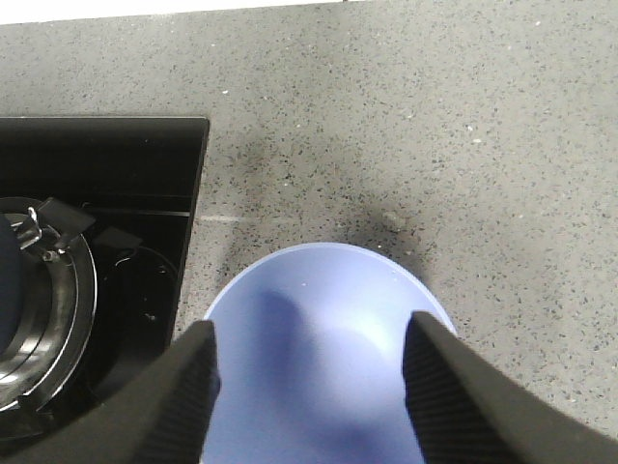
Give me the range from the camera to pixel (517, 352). 11.5 inches
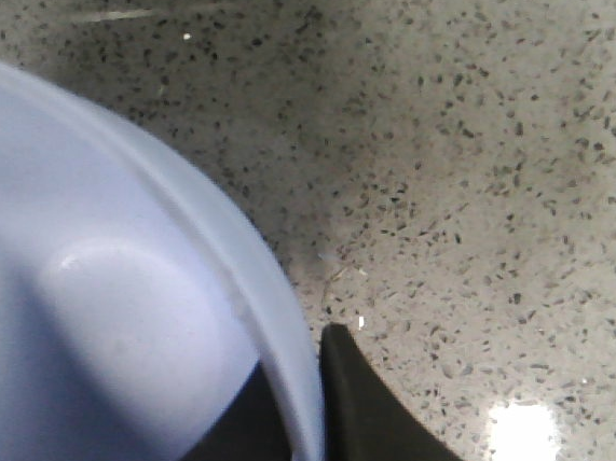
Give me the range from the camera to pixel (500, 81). 5.5 inches
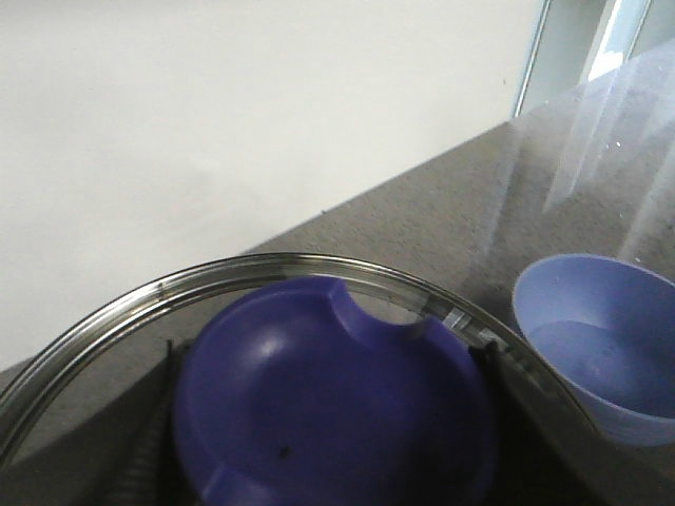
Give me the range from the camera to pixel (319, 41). 16.8 inches
